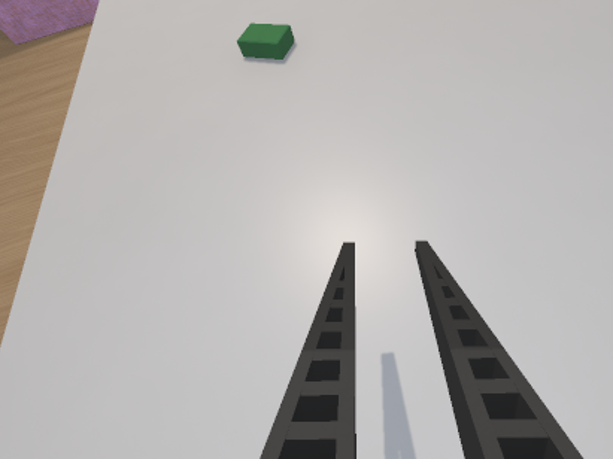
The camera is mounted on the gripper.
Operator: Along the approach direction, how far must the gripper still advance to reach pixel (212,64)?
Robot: That'd be 22.3 cm.
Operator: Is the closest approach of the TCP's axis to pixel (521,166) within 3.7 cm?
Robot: Nope.
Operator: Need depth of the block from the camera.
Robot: 30.5 cm or so.
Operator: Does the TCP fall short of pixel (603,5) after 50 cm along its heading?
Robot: Nope.
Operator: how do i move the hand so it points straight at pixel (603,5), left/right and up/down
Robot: Slide 18.6 cm to the right and 9.4 cm up.
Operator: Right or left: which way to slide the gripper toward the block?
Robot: For the block, it's left.
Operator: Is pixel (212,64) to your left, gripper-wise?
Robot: Yep.
